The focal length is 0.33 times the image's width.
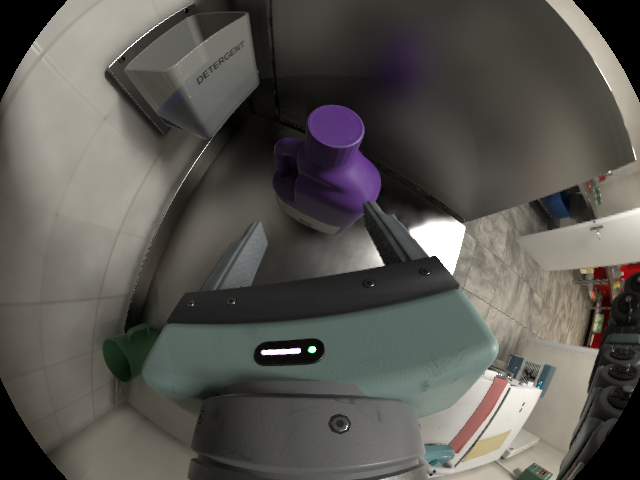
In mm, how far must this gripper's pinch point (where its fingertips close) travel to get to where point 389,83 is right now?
275

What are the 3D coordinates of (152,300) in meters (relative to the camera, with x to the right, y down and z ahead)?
(-0.417, 0.150, 0.390)

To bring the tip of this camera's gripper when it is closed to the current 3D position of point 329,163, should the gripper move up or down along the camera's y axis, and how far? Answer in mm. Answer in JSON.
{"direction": "up", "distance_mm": 63}

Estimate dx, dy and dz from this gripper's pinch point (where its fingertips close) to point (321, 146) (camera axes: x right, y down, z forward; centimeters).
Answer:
(0.7, -7.0, -0.7)

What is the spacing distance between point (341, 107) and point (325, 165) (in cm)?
6.4

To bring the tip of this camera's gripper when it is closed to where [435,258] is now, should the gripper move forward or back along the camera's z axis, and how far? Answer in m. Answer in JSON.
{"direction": "back", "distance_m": 0.113}

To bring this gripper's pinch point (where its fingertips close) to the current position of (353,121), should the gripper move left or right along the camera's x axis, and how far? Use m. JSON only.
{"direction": "right", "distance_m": 0.039}

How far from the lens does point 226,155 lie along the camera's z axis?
1.502ft

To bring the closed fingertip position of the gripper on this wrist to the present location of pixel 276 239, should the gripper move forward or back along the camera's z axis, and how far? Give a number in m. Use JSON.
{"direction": "forward", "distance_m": 0.258}

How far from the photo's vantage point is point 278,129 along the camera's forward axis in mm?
480

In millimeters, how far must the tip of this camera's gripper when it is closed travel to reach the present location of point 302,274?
270

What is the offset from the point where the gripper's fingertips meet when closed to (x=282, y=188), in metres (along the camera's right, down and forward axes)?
(-0.055, -0.070, 0.147)

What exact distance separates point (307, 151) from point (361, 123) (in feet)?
0.208

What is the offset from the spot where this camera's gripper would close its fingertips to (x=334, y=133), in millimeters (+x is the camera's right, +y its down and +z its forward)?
(19, -84, -8)

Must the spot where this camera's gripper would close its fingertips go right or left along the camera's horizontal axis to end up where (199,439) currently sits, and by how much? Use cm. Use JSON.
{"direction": "left", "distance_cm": 1.9}

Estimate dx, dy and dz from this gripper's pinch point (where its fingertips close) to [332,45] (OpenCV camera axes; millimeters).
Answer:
(26, -290, 43)

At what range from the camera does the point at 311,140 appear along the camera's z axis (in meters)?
0.180

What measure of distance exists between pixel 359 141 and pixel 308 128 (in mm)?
49

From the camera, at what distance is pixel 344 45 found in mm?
221

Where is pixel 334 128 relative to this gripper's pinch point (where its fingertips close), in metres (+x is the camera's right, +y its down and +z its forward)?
(0.020, -0.090, -0.008)
